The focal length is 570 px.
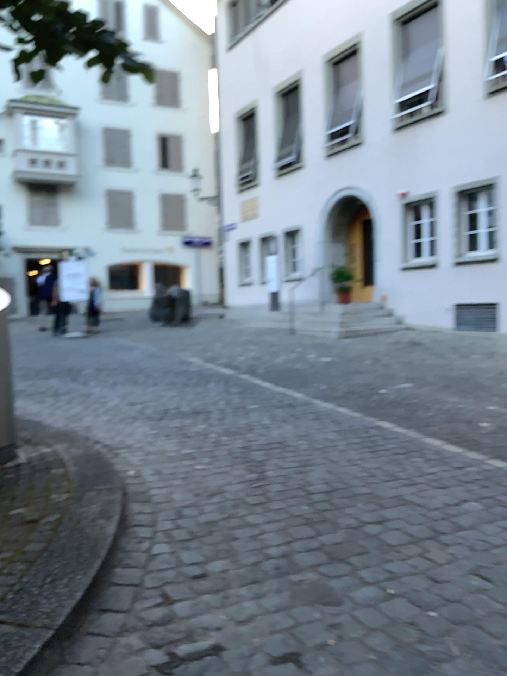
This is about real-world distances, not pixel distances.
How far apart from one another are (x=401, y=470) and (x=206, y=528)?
1.72 m

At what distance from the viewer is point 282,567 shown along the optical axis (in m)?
2.59

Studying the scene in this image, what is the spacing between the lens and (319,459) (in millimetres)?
4277

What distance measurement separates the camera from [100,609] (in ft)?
7.05

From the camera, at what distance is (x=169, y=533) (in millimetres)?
2859

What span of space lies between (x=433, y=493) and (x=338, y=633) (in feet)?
5.74

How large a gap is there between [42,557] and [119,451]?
5.67 ft

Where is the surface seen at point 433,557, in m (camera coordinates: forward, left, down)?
(2.74, -0.86, 1.08)

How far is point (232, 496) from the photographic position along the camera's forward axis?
344 cm

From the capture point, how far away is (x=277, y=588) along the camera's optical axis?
2.40 meters

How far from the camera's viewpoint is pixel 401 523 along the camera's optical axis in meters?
3.15

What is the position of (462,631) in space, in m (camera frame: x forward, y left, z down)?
(2.16, -0.79, 1.13)

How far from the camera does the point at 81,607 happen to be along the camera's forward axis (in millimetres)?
2129

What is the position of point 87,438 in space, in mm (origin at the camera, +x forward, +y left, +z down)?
(4277, 1231, 803)

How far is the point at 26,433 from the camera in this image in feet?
13.9
